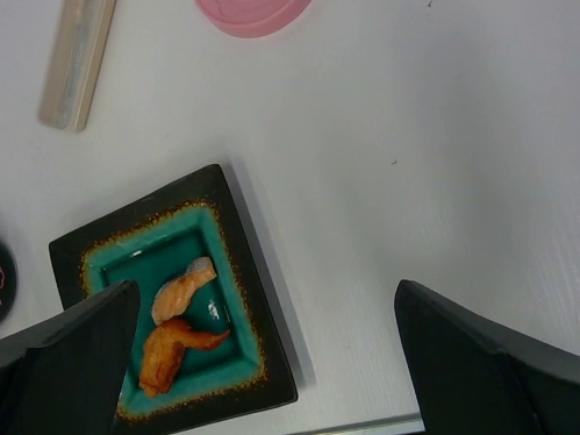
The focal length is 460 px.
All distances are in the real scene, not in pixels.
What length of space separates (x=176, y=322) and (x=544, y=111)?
1.074ft

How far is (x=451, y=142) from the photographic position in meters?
0.34

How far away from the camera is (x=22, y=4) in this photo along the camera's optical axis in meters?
0.50

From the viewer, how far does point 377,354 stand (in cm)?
35.2

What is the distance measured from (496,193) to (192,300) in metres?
0.26

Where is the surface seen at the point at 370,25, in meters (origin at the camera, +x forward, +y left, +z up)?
(0.366, -0.063, 0.152)

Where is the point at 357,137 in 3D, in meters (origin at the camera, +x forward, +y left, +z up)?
(0.365, -0.053, 0.063)

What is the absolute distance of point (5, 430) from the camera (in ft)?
0.24

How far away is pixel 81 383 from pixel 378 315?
0.28 meters

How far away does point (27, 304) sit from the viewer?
1.576ft

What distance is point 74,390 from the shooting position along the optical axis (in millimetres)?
98

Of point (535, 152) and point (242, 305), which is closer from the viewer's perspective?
point (535, 152)

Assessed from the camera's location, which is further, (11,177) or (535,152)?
(11,177)

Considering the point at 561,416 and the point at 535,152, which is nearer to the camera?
the point at 561,416

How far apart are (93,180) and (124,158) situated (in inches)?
1.74

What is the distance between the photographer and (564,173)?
31.6 cm

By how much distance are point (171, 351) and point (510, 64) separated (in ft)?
1.14

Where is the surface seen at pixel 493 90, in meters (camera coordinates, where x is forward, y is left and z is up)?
(0.334, -0.146, 0.091)

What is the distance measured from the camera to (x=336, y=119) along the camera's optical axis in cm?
37.2

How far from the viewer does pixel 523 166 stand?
1.065 ft

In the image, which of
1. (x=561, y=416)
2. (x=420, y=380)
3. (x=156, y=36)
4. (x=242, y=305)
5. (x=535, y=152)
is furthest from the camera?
(x=156, y=36)

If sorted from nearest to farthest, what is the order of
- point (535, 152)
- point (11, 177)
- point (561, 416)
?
1. point (561, 416)
2. point (535, 152)
3. point (11, 177)
